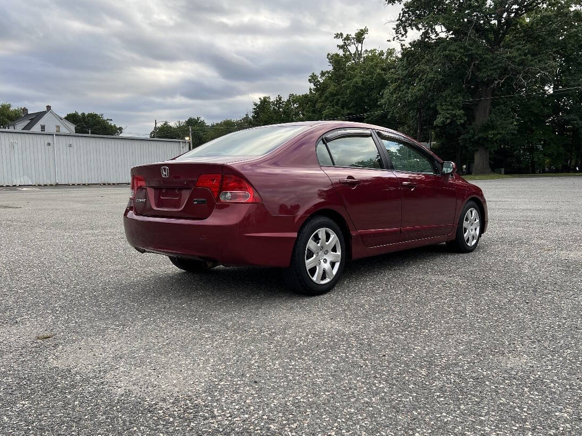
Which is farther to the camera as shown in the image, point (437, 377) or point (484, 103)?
point (484, 103)

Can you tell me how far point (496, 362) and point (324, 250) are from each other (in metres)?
1.79

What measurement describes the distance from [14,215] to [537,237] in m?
10.5

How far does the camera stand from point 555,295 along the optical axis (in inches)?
163

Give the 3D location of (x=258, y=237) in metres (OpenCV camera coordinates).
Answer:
(-0.25, 0.15, 3.82)

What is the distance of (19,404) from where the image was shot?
7.63 feet

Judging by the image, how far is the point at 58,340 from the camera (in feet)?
10.4

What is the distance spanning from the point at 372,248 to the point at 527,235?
3.75 metres

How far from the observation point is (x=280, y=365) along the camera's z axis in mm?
2777

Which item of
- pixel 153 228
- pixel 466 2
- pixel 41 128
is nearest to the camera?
pixel 153 228

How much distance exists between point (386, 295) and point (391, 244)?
0.92m

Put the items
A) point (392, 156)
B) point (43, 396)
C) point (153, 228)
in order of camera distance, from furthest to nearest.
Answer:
point (392, 156), point (153, 228), point (43, 396)

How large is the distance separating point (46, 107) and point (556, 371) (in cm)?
8560

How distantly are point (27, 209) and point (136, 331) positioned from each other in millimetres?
10874

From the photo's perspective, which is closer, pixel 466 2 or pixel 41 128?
pixel 466 2

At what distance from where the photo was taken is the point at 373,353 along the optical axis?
2.94 m

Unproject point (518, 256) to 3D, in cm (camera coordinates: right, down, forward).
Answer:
(264, 45, 581)

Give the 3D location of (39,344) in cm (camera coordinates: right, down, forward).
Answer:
(-158, 80, 311)

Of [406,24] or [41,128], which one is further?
[41,128]

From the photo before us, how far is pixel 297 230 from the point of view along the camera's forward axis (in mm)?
4035

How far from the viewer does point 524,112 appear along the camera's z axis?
45610 millimetres

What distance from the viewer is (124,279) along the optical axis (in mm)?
4860

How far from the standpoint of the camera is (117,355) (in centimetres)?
292
